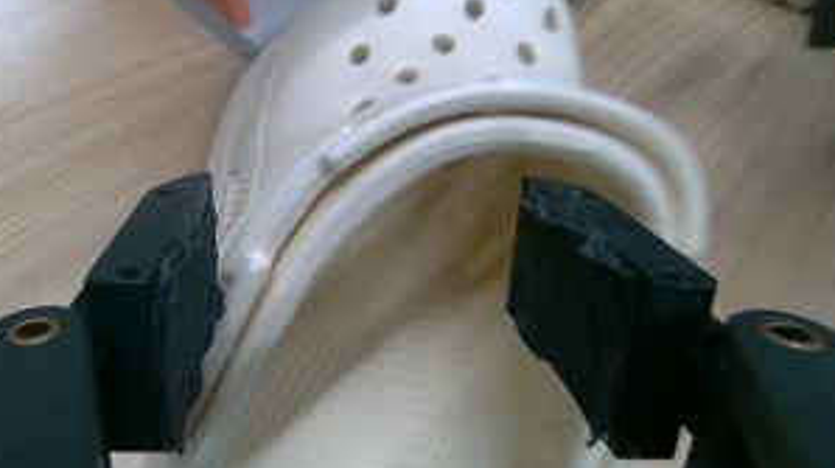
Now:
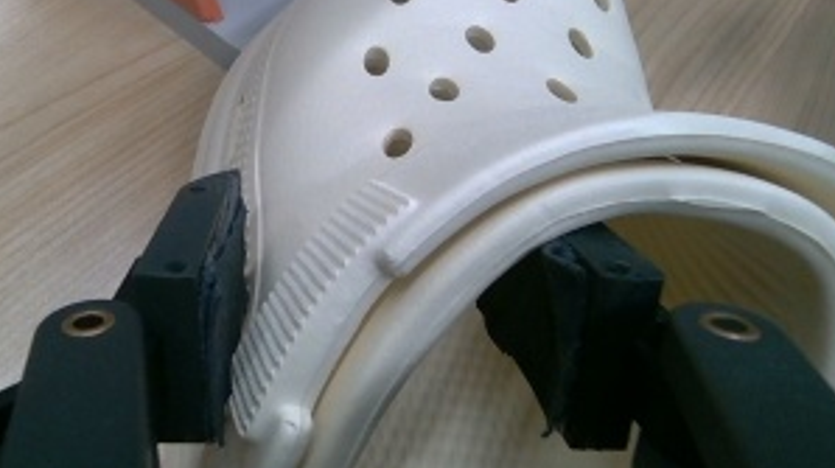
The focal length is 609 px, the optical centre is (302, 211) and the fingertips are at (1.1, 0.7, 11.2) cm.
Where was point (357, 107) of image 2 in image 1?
[338, 85]
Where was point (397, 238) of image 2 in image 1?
[336, 146]
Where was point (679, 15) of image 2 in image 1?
[659, 51]
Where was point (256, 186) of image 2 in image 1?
[259, 138]
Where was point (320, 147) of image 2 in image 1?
[307, 111]
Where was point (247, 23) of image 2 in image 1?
[273, 30]
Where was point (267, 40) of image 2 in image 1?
[282, 40]
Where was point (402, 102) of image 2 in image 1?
[373, 83]
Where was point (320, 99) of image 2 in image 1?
[312, 80]
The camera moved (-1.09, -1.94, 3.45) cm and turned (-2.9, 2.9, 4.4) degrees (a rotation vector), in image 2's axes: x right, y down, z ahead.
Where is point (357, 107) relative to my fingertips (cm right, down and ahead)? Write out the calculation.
Same point in image 1: (338, 85)
Lens distortion: small
Without the rotation = (338, 85) rotated by (2.9, -2.9, -4.4) degrees = (296, 51)
Disparity in x = 296 - 357 = -61 px
Pixels from centre = 296 - 302 = -6 px
Depth = (focal length · move right - pixels from centre · move ahead) / disparity = (609 · (-1.09) - (-6) · 3.45) / (-61) = (-663.81 - (-20.7)) / (-61) = -643.11 / (-61) = 10.5 cm
Right of the camera = (x - centre x) · depth / focal length = (357 - 302) · 10.5 / 609 = 0.9 cm
Down from the camera = (y - centre y) · depth / focal length = (107 - 211) · 10.5 / 609 = -1.8 cm
Offset = (right, down, depth) - fingertips = (0.9, -1.8, 10.5) - (1.1, 0.7, 11.2) = (-0.2, -2.5, -0.7) cm
Between the fingers? no
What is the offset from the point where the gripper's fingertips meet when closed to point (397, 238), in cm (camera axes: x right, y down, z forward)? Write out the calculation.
Same point in image 1: (336, 146)
Lens distortion: small
Without the rotation = (336, 146) rotated by (2.9, -2.9, -4.4) degrees = (299, 114)
Disparity in y = 114 - 238 = -124 px
Pixels from centre = 114 - 211 = -97 px
Depth = (focal length · move down - pixels from centre · move ahead) / disparity = (609 · (-1.94) - (-97) · 3.45) / (-124) = (-1181.46 - (-334.65)) / (-124) = -846.81 / (-124) = 6.8 cm
Right of the camera = (x - centre x) · depth / focal length = (397 - 302) · 6.8 / 609 = 1.1 cm
Down from the camera = (y - centre y) · depth / focal length = (238 - 211) · 6.8 / 609 = 0.3 cm
Offset = (right, down, depth) - fingertips = (1.1, 0.3, 6.8) - (1.1, 0.7, 11.2) = (0.0, -0.4, -4.4) cm
Between the fingers? maybe
